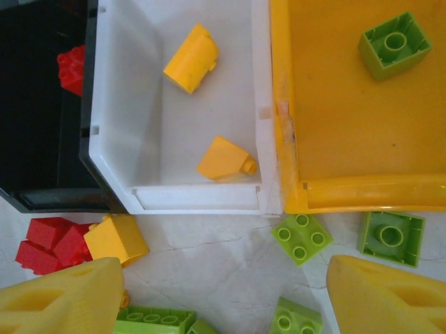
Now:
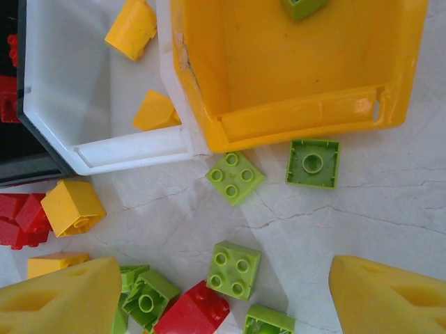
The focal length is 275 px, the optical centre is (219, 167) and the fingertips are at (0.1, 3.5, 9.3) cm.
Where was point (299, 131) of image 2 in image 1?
[385, 206]
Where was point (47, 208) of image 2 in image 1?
[91, 243]
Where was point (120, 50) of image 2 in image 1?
[178, 82]
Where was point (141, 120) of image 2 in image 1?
[206, 167]
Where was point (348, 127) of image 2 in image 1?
[436, 209]
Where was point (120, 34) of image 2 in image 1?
[180, 66]
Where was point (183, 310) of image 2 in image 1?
out of view
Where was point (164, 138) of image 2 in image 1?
[235, 193]
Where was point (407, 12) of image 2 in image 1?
out of view
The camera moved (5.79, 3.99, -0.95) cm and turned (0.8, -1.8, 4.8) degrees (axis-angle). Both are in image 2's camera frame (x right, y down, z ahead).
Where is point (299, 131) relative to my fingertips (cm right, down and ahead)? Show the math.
Same point in image 1: (385, 206)
Lens distortion: small
Without the rotation = (385, 206) rotated by (-0.8, 1.8, -4.8) degrees = (400, 196)
Parallax in x = 400 - 299 = 101 px
Pixels from centre = 400 - 219 = 181 px
Depth = (focal length × move right - pixels from centre × move ahead) / parallax = (275 × 5.79 - 181 × (-0.95)) / 101 = (1592.25 - (-171.95)) / 101 = 1764.2 / 101 = 17.5 cm
Right of the camera = (x - centre x) × depth / focal length = (299 - 219) × 17.5 / 275 = 5.1 cm
Down from the camera = (y - centre y) × depth / focal length = (131 - 167) × 17.5 / 275 = -2.3 cm
Offset = (right, down, depth) - fingertips = (5.1, -2.3, 17.5) - (0.1, 3.5, 9.3) = (5.0, -5.8, 8.2) cm
Would closing now pinch that exact spot? no
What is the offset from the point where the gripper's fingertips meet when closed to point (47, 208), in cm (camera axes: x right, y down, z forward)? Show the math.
Same point in image 1: (91, 243)
Lens distortion: small
Without the rotation = (91, 243) rotated by (-0.8, 1.8, -4.8) degrees = (108, 256)
Parallax in x = 108 - 47 = 61 px
Pixels from centre = 108 - 219 = -111 px
Depth = (focal length × move right - pixels from centre × move ahead) / parallax = (275 × 5.79 - (-111) × (-0.95)) / 61 = (1592.25 - 105.45) / 61 = 1486.8 / 61 = 24.4 cm
Right of the camera ≈ -15.5 cm
Down from the camera ≈ 3.6 cm
Offset = (right, down, depth) - fingertips = (-15.5, 3.6, 24.4) - (0.1, 3.5, 9.3) = (-15.6, 0.1, 15.1) cm
Would closing now pinch that exact spot? no
